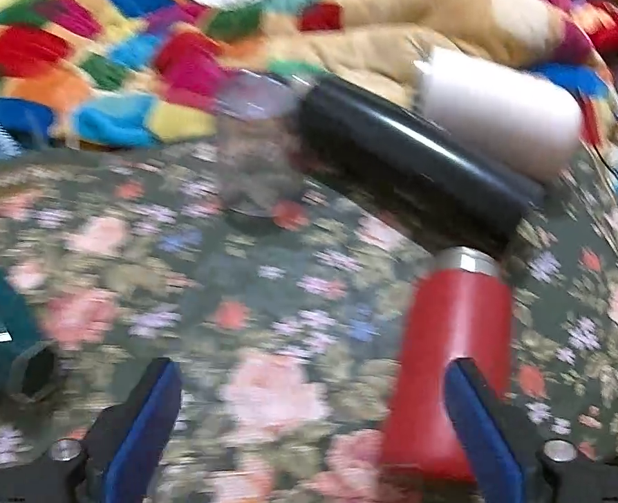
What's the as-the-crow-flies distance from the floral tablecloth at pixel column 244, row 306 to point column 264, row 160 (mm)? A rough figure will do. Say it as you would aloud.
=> Ninety-eight millimetres
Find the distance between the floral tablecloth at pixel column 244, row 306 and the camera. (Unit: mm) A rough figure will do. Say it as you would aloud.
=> Two hundred sixty-six millimetres
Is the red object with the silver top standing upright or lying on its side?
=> The red object is standing upright.
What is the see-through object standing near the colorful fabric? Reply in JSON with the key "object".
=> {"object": "clear cup"}
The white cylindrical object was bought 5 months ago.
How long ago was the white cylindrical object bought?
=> 5 months ago
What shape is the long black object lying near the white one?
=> The long black object is a cylinder.
